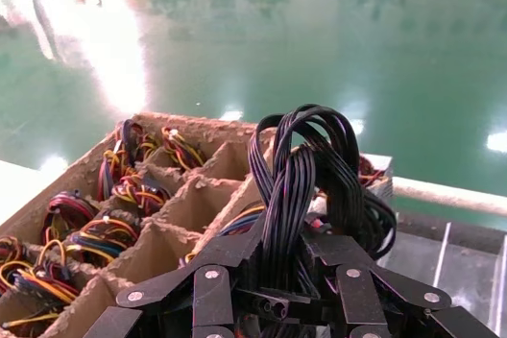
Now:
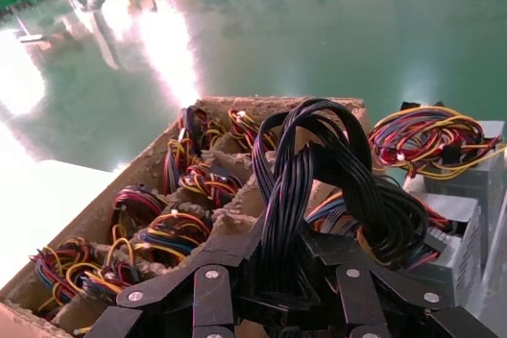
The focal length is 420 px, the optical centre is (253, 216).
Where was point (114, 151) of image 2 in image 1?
[46, 149]
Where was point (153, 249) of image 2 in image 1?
[83, 251]
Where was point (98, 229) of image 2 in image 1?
[31, 230]
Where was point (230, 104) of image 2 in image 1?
[165, 120]
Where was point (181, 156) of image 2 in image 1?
[115, 166]
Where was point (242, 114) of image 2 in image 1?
[174, 132]
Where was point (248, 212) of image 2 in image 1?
[174, 221]
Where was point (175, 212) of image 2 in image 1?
[106, 218]
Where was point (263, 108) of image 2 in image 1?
[195, 128]
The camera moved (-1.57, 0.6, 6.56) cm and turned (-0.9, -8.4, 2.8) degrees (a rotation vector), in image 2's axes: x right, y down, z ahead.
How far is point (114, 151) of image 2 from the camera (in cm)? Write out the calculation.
Match in image 1: (46, 149)
Lens distortion: small
Without the rotation = (46, 149) rotated by (0.9, 8.4, -2.8) degrees = (115, 155)
Parallax in y = 155 - 151 = 4 px, too small to triangulate
Depth by eye ≈ 297.6 cm
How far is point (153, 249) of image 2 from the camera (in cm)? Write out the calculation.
Match in image 1: (83, 251)
Lens distortion: small
Without the rotation = (83, 251) rotated by (0.9, 8.4, -2.8) degrees = (153, 249)
Parallax in x = 153 - 153 = 0 px, too small to triangulate
Depth by eye ≈ 44.0 cm
